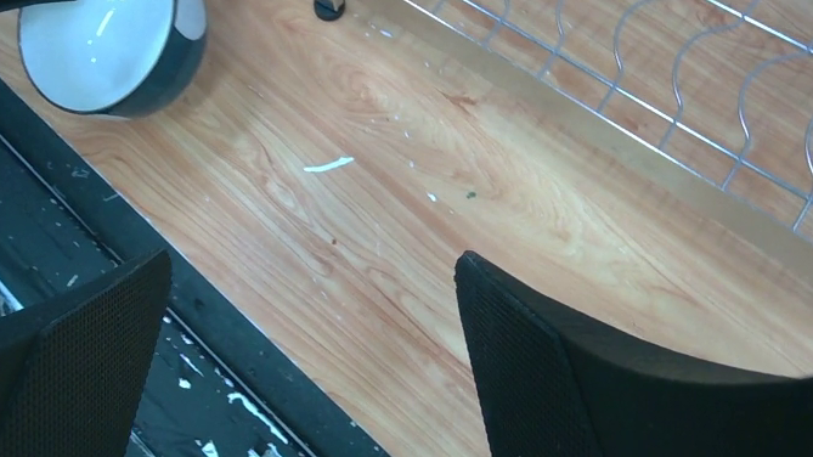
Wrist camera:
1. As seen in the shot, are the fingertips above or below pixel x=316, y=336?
Above.
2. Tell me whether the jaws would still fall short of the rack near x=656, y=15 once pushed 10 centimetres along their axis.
Yes.
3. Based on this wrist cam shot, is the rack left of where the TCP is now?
No.
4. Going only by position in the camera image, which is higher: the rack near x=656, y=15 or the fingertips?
The rack near x=656, y=15.
